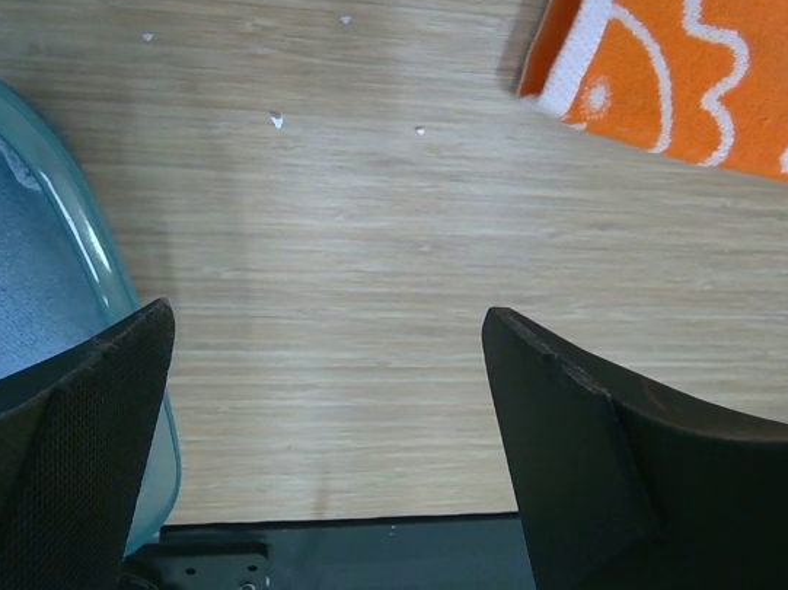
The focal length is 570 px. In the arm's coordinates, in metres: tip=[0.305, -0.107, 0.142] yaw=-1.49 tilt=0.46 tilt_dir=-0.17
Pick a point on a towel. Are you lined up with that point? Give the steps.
Towel: pixel (673, 42)
Spot straight below the gripper: (301, 167)
Error right in the image ~ 0.167 m
Error up in the image ~ 0.056 m
Image right, in the arm's axes = (cos(yaw), sin(yaw)) = (cos(-1.49), sin(-1.49)) = (0.081, -0.997)
Image up, in the arm's axes = (-sin(yaw), cos(yaw)) = (0.997, 0.081)
Move = error right * image right + error up * image up = 0.167 * (0.081, -0.997) + 0.056 * (0.997, 0.081) = (0.069, -0.162) m
New position = tip + move = (0.305, -0.107) + (0.069, -0.162) = (0.374, -0.269) m
Length of the move = sqrt(0.069**2 + (-0.162)**2) = 0.176 m
Lined up (within 0.02 m)? 0.176 >= 0.02, so no
